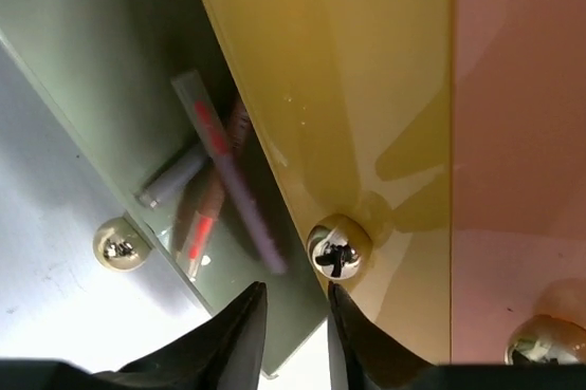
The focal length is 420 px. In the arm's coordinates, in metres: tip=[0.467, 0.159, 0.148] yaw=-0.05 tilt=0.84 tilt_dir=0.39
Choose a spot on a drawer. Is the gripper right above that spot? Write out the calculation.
Drawer: at (467, 119)
Spot straight below the gripper: (147, 192)
Offset right in the image ≈ -0.003 m
Offset up in the image ≈ 0.073 m
Image right, in the arm's axes = (cos(yaw), sin(yaw)) = (cos(-0.05), sin(-0.05)) = (0.999, -0.050)
Image up, in the arm's axes = (-sin(yaw), cos(yaw)) = (0.050, 0.999)
Move = offset right × image right + offset up × image up = -0.003 × (0.999, -0.050) + 0.073 × (0.050, 0.999) = (0.001, 0.073) m
New position = tip + move = (0.467, 0.159) + (0.001, 0.073) = (0.468, 0.232) m
Length of the move = √(0.001² + 0.073²) = 0.073 m
Lined up (within 0.02 m)? 0.073 ≥ 0.02, so no
